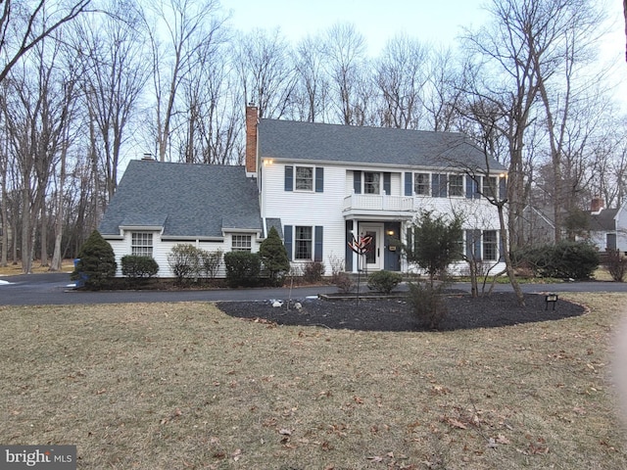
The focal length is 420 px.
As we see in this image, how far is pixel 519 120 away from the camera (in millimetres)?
11195

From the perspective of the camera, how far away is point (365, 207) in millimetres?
19125

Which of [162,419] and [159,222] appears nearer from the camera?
[162,419]

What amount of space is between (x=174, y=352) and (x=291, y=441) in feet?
10.6

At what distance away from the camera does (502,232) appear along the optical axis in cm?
1047

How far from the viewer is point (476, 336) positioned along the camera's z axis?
719 centimetres

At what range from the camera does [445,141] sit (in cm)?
2102

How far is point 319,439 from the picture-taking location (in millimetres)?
3447

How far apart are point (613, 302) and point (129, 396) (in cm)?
1152

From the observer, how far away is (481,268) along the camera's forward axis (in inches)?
489

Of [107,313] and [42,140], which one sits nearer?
[107,313]

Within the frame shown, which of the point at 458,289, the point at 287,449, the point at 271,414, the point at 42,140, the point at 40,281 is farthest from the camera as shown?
the point at 42,140

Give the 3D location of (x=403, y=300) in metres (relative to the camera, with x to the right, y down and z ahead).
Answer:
(2.37, 1.72, 11.01)

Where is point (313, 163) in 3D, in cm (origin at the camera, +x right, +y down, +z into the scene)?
(2, -337, 1953)

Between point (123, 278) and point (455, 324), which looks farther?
point (123, 278)

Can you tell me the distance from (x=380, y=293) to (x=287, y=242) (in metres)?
7.87

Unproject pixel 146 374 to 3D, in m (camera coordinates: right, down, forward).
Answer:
(-2.04, 1.70, 5.09)

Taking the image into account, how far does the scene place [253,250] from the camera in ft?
60.2

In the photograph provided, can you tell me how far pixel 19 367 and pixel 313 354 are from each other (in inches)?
153

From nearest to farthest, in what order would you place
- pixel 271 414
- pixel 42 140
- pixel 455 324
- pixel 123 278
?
pixel 271 414 → pixel 455 324 → pixel 123 278 → pixel 42 140

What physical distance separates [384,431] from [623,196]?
1786 inches

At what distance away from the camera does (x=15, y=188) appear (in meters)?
38.1

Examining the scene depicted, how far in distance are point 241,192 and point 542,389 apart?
17860mm
